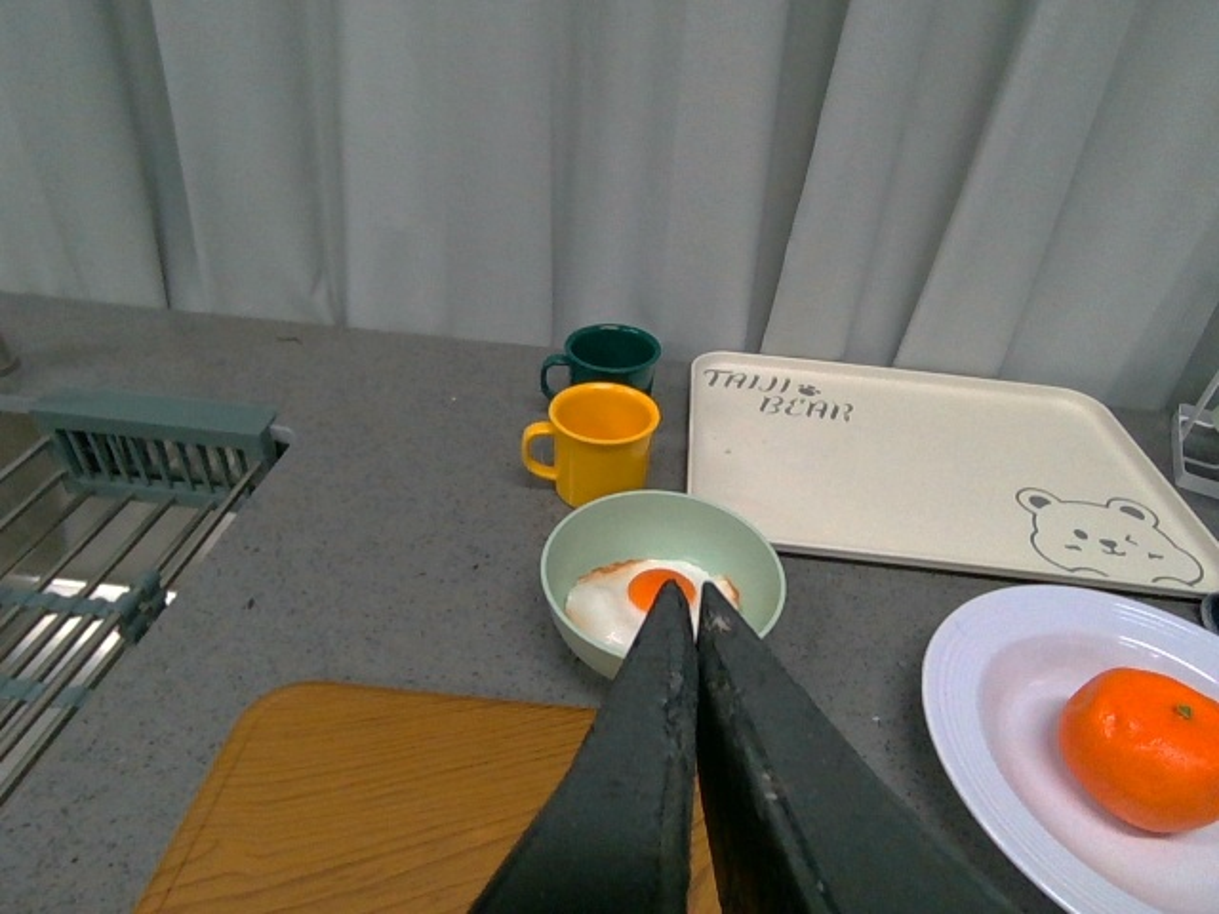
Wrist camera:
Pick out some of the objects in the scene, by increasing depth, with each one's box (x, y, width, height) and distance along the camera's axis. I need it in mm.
1. orange fruit: [1059, 668, 160, 166], 349 mm
2. brown wooden board: [137, 682, 583, 232], 349 mm
3. white plate: [922, 585, 297, 329], 423 mm
4. fried egg: [566, 560, 173, 89], 438 mm
5. green bowl: [541, 489, 246, 189], 477 mm
6. yellow mug: [520, 381, 141, 126], 564 mm
7. cream bear tray: [688, 352, 531, 242], 616 mm
8. gray dish rack: [0, 392, 280, 410], 636 mm
9. dark green mug: [541, 324, 120, 74], 637 mm
10. white wire rack: [1171, 373, 48, 126], 668 mm

